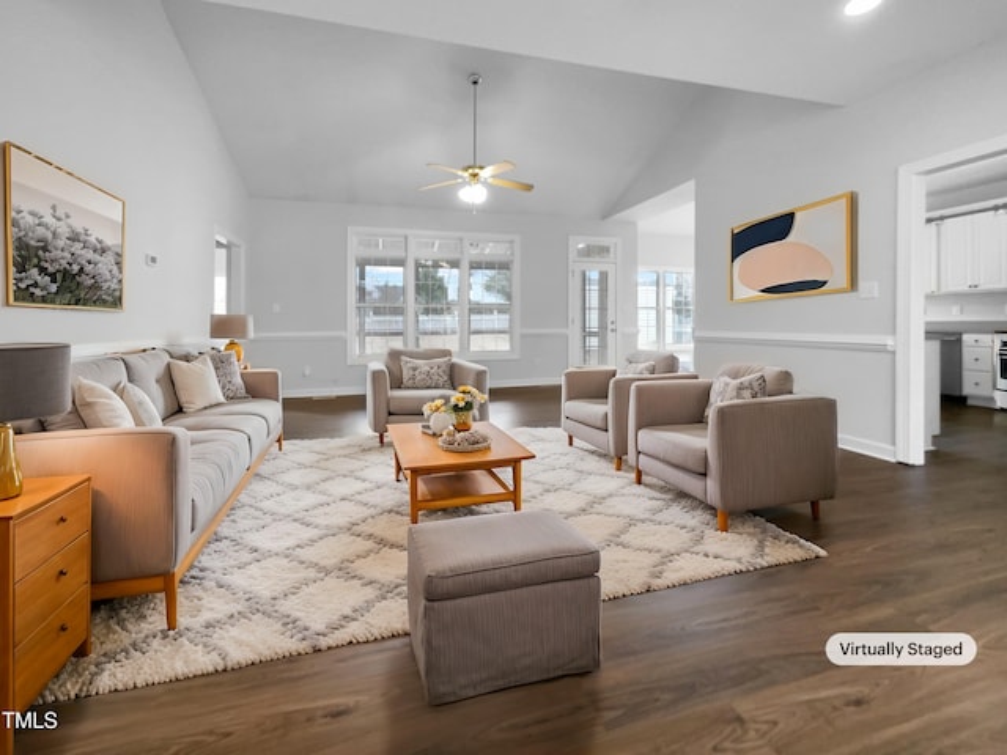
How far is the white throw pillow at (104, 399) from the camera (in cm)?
231.4
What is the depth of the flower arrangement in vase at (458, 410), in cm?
338.7
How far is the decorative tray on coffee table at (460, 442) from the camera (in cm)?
308.2
